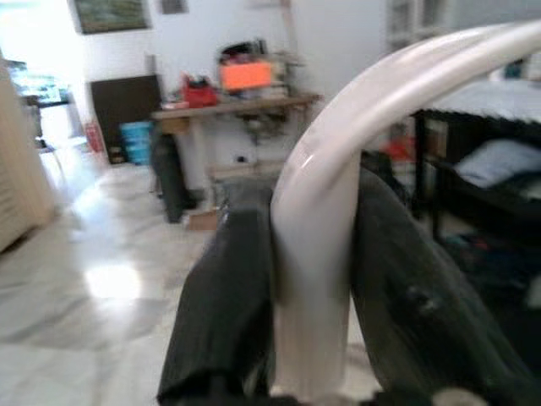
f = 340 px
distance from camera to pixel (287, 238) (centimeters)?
Looks like 7.3 centimeters.
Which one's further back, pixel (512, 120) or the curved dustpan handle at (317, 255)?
I think pixel (512, 120).
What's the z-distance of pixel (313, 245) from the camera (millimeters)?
Close to 73 millimeters.
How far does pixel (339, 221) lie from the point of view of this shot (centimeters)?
Somewhere near 7.1 centimeters.
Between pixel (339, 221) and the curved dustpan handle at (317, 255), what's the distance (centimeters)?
It comes to 0.9 centimeters.
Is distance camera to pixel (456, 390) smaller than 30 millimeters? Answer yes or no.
No
